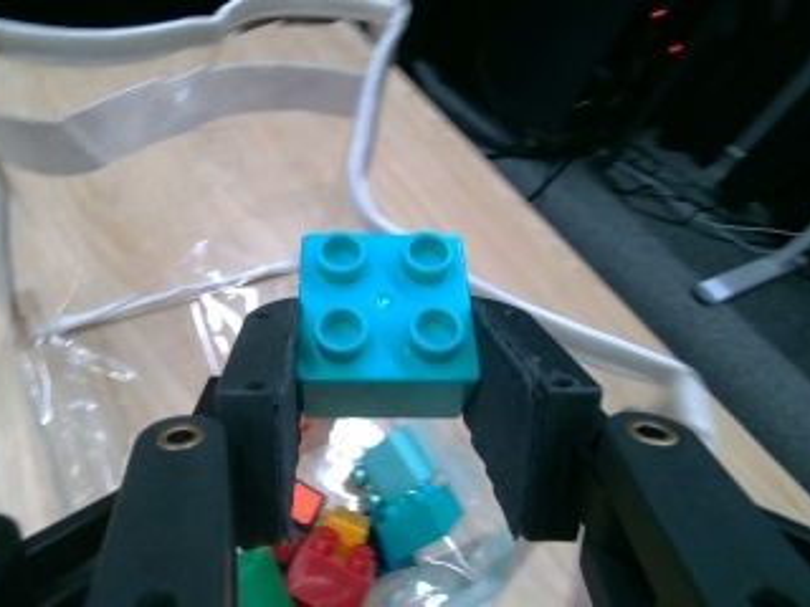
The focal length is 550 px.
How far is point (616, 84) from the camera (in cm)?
166.0
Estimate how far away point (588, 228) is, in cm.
154.4
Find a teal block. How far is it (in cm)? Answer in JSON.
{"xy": [386, 365], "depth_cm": 8.3}
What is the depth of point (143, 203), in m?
0.41
